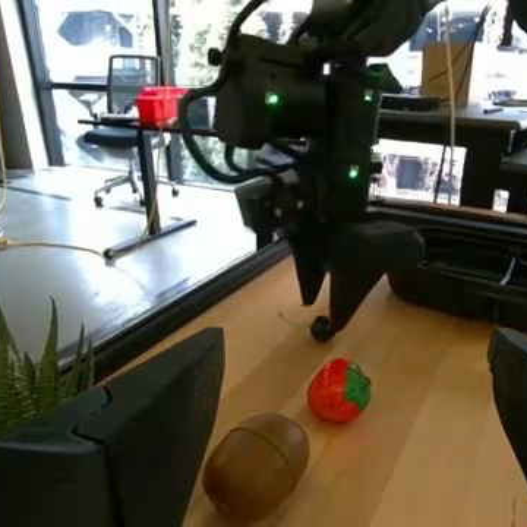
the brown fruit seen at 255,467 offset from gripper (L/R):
Left by 1.7 inches
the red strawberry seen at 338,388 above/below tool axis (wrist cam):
Down by 5.4 inches
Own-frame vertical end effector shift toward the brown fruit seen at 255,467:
Down
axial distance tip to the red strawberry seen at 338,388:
7.3 inches
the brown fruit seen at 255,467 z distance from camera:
10.0 inches
